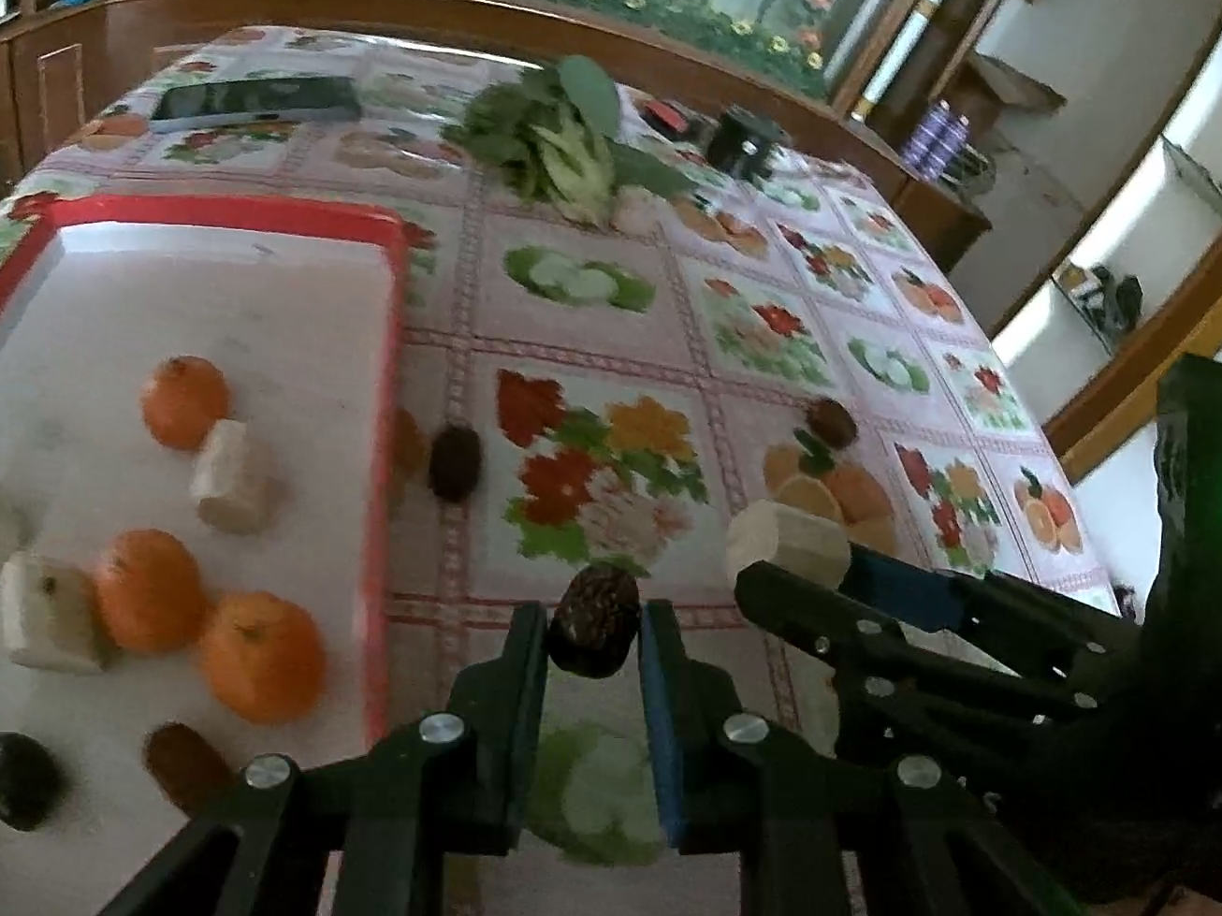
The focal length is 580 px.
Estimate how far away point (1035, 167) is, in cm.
111.3
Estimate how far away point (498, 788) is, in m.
0.07
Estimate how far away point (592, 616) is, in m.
0.12
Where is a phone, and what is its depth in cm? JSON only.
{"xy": [254, 101], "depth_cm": 30.2}
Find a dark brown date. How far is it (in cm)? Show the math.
Pixel: (597, 620)
Endpoints: (572, 673), (622, 565)
Size in pixels = √((622 - 572)² + (673 - 565)²) = 119 px
Physical size ≈ 2.6 cm
Distance = focal length × physical size / size in pixels = 580 × 2.6 / 119 = 12.7 cm
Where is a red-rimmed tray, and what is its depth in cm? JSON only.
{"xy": [389, 349], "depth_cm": 18.8}
